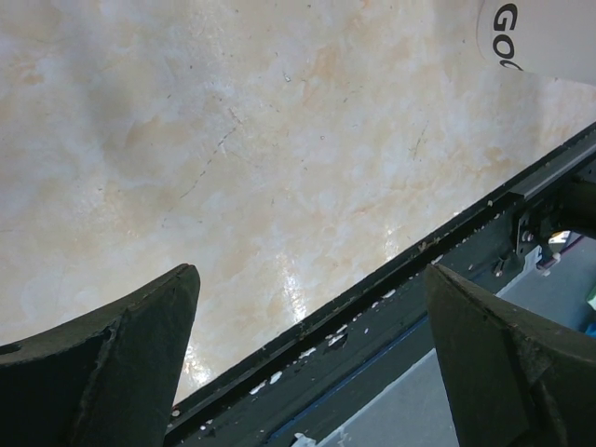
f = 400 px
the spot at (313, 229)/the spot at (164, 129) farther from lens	spot at (313, 229)
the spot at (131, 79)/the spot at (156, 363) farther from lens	spot at (131, 79)
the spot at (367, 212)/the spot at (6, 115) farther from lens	spot at (367, 212)
